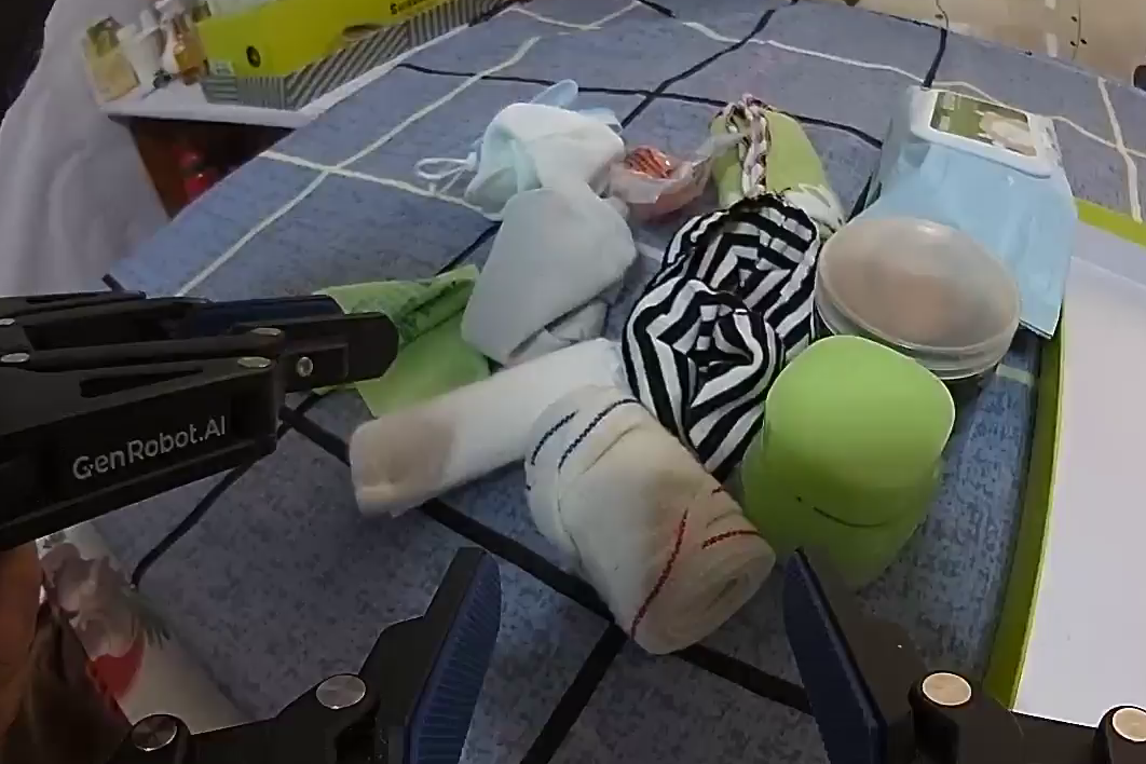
Input: Is the stitched roll at [671, 554] too wide for a parallel gripper with a 9.6 cm stroke? Format: JSON
Output: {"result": false}
Input: With the stitched roll at [671, 554] as the fixed target, is the striped cloth at [725, 311] moved down or up in the image? Format: JSON
Output: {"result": "down"}
